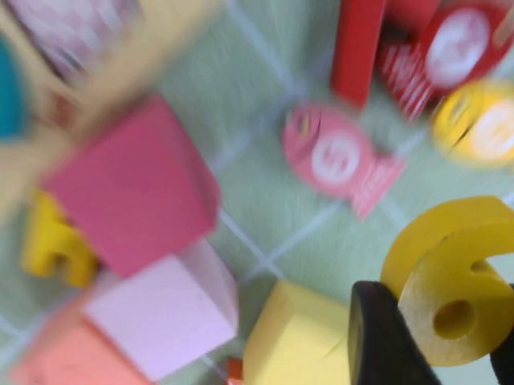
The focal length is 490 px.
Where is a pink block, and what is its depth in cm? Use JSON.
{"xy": [140, 192], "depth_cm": 15.2}
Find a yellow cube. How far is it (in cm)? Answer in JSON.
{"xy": [297, 342], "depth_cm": 17.7}
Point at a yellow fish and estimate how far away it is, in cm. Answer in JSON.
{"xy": [474, 120], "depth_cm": 17.0}
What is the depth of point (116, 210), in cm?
15.4
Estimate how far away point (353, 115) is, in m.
0.177
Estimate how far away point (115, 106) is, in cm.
17.2
